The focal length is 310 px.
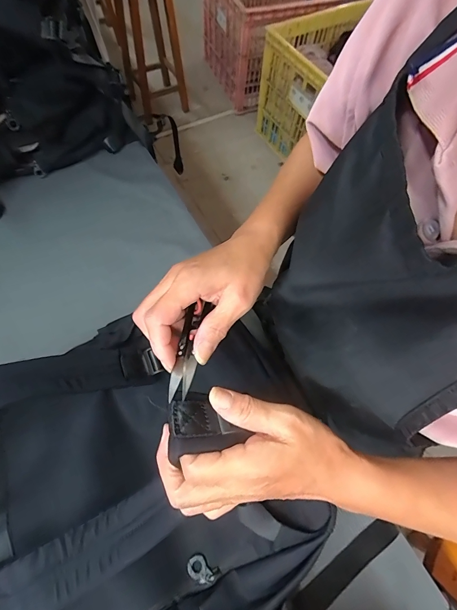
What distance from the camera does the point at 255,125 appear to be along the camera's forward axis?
6.090 feet

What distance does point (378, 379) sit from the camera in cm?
20.7

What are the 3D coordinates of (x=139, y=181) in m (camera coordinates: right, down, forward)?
(-0.166, -0.232, 0.589)

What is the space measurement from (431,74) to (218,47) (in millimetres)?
2123

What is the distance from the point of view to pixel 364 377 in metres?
0.219

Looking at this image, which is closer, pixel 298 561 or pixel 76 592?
pixel 76 592

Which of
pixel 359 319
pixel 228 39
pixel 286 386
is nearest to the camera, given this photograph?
pixel 359 319

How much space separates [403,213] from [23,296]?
1.884 feet

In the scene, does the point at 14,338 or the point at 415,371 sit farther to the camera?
the point at 14,338

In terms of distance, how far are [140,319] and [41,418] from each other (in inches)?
8.50

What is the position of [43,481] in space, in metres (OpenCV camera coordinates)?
(-0.190, 0.181, 0.323)

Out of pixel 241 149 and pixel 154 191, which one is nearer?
pixel 154 191

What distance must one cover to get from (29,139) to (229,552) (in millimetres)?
668

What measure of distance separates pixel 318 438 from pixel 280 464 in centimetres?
3.0

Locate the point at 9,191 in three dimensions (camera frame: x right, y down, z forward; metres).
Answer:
(-0.402, -0.208, 0.579)

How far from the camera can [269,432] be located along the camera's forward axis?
202 mm

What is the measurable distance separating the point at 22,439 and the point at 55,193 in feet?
1.377

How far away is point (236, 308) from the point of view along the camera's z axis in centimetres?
22.8

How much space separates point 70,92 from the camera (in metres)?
0.521

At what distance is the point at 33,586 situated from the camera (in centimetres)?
25.6

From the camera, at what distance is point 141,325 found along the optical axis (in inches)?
9.35

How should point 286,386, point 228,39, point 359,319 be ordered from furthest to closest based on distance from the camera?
1. point 228,39
2. point 286,386
3. point 359,319

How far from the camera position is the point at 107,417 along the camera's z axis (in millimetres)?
352
